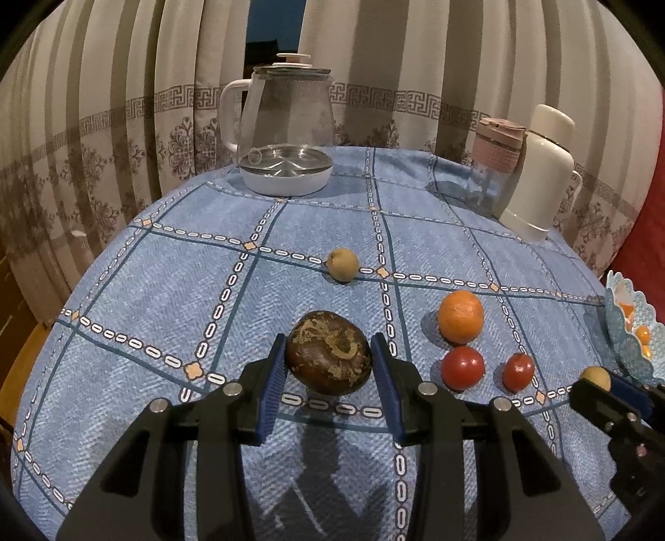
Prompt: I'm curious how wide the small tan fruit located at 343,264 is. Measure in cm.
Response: 2.6 cm.

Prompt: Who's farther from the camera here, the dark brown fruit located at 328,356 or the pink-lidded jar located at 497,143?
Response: The pink-lidded jar.

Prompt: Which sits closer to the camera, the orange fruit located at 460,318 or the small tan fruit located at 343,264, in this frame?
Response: The orange fruit.

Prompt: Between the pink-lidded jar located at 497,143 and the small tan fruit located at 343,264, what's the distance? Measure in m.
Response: 0.334 m.

